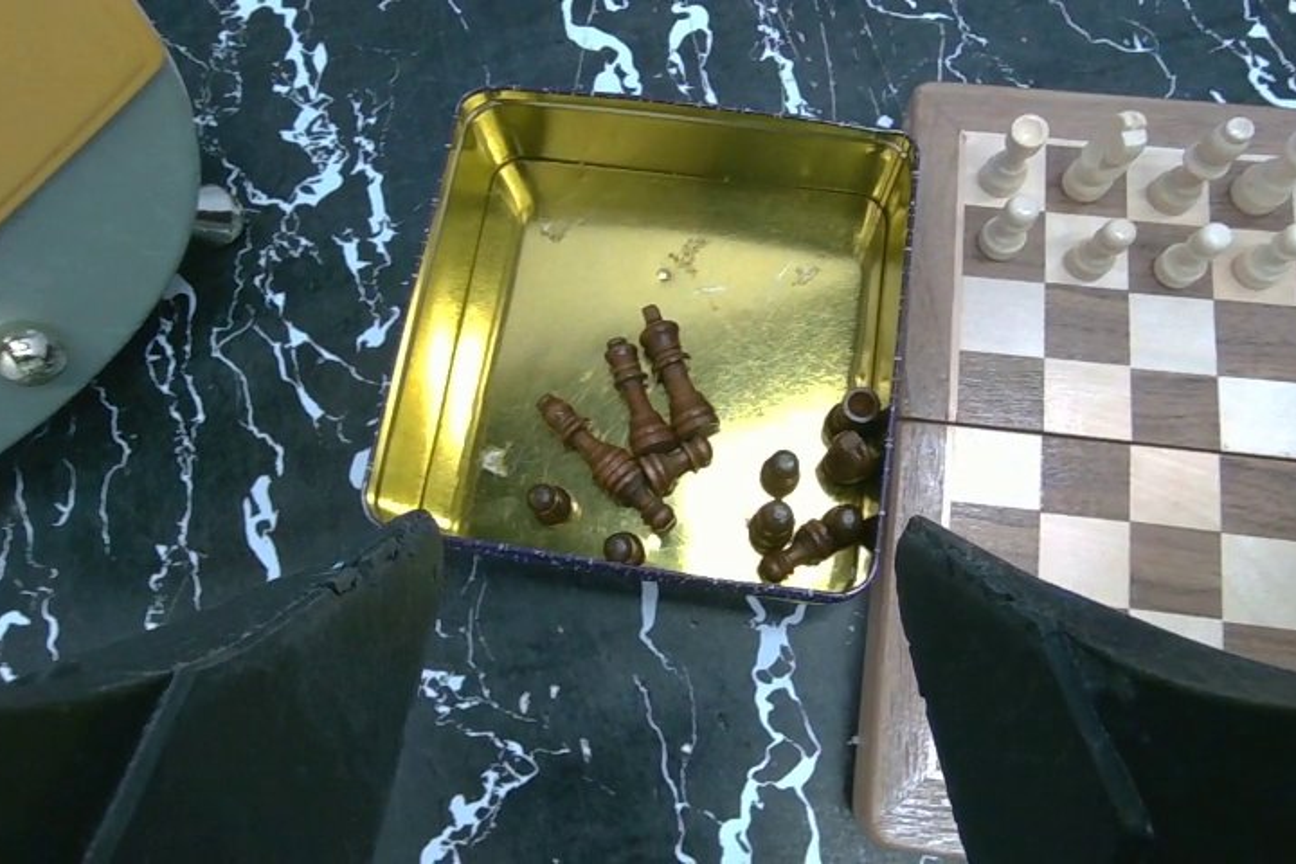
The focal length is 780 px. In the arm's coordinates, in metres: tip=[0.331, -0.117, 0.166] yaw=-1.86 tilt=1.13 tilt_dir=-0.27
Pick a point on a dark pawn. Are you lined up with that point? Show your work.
Dark pawn: at (780, 468)
Where the gripper would land if lowered straight down: (684, 576)
Error right in the image ≈ 0.035 m
Error up in the image ≈ 0.041 m
Image right, in the arm's axes = (cos(yaw), sin(yaw)) = (cos(-1.86), sin(-1.86)) = (-0.285, -0.958)
Image up, in the arm's axes = (-sin(yaw), cos(yaw)) = (0.958, -0.285)
Move = error right × image right + error up × image up = 0.035 × (-0.285, -0.958) + 0.041 × (0.958, -0.285) = (0.029, -0.045) m
Goal = tip + move = (0.331, -0.117) + (0.029, -0.045) = (0.360, -0.162) m
Distance to move = √(0.029² + (-0.045)²) = 0.054 m
Lined up (within 0.02 m)? 0.054 ≥ 0.02, so no
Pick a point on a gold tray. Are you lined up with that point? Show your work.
Gold tray: at (717, 215)
Where the gripper would land if lowered straight down: (684, 576)
Error right in the image ≈ 0.013 m
Error up in the image ≈ 0.151 m
Image right, in the arm's axes = (cos(yaw), sin(yaw)) = (cos(-1.86), sin(-1.86)) = (-0.285, -0.958)
Image up, in the arm's axes = (-sin(yaw), cos(yaw)) = (0.958, -0.285)
Move = error right × image right + error up × image up = 0.013 × (-0.285, -0.958) + 0.151 × (0.958, -0.285) = (0.141, -0.055) m
Goal = tip + move = (0.331, -0.117) + (0.141, -0.055) = (0.472, -0.172) m
Distance to move = √(0.141² + (-0.055)²) = 0.151 m
Lined up (within 0.02 m)? 0.151 ≥ 0.02, so no
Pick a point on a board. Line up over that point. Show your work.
Board: at (1188, 440)
Where the gripper would land if lowered straight down: (684, 576)
Error right in the image ≈ 0.178 m
Error up in the image ≈ 0.048 m
Image right, in the arm's axes = (cos(yaw), sin(yaw)) = (cos(-1.86), sin(-1.86)) = (-0.285, -0.958)
Image up, in the arm's axes = (-sin(yaw), cos(yaw)) = (0.958, -0.285)
Move = error right × image right + error up × image up = 0.178 × (-0.285, -0.958) + 0.048 × (0.958, -0.285) = (-0.005, -0.184) m
Goal = tip + move = (0.331, -0.117) + (-0.005, -0.184) = (0.326, -0.301) m
Distance to move = √((-0.005)² + (-0.184)²) = 0.184 m
Already lined up (within 0.02 m)? 0.184 ≥ 0.02, so no
